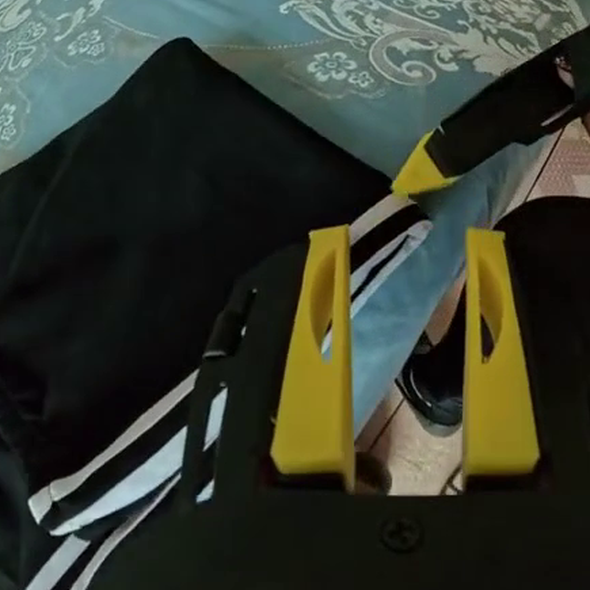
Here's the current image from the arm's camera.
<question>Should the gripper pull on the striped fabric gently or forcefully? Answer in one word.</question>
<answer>Gently</answer>
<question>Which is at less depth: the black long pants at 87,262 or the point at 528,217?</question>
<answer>The point at 528,217, I think.</answer>
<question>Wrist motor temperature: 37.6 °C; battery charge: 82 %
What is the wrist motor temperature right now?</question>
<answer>37.6 °C</answer>
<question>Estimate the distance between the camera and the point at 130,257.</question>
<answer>It's roughly 28.6 centimetres from the lens.</answer>
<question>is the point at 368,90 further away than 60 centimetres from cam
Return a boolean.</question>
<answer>False</answer>
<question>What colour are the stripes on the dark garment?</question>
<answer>The stripes are white.</answer>
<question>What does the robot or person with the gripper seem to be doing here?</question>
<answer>They seem to be handling or folding a garment laid on a patterned cloth surface.</answer>
